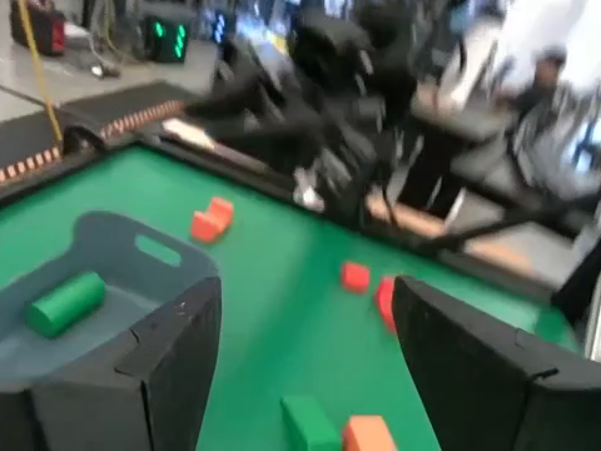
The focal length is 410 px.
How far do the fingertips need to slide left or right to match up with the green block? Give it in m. 0.181 left
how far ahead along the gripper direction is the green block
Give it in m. 0.200
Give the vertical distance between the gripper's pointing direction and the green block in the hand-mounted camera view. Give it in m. 0.116 down
